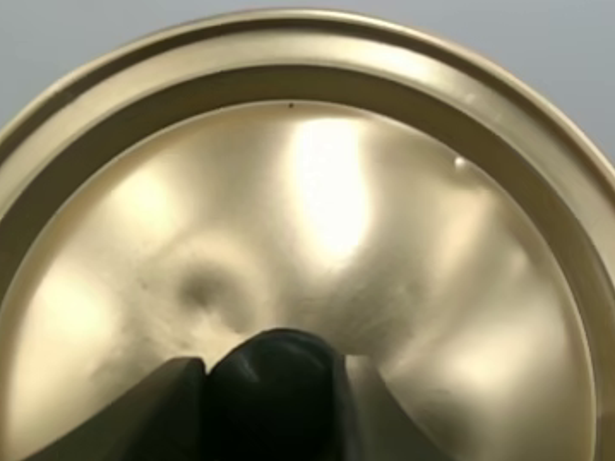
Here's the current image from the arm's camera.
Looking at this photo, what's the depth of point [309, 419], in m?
0.123
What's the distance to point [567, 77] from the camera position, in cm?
44.3
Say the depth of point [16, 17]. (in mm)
401
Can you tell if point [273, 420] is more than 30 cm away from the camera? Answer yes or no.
no
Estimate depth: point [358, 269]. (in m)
0.150
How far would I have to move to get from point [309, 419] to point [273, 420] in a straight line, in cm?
0.7
